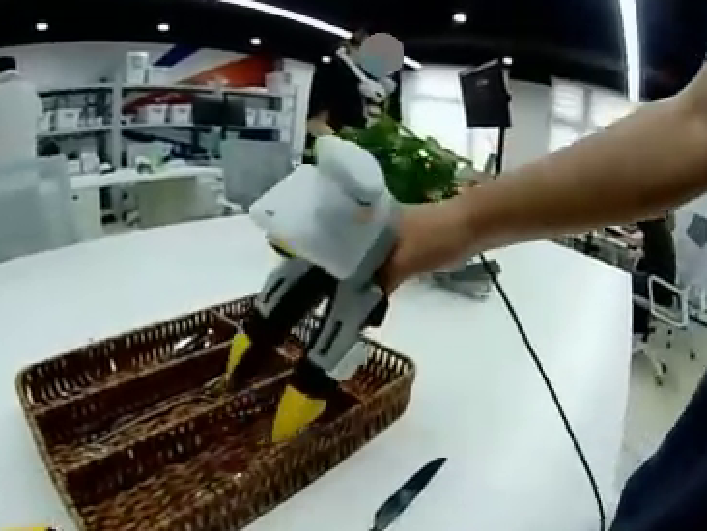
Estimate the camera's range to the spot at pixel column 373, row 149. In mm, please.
About 773 millimeters.
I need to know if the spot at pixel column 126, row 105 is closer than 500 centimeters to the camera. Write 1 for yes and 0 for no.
1
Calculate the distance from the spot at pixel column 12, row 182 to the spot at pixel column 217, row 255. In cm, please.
About 61.0 centimeters.
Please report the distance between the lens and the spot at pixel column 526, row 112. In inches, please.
About 185.2 inches.
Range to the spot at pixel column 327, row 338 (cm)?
About 26.6 centimeters.
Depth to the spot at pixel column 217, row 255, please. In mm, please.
About 851 millimeters.
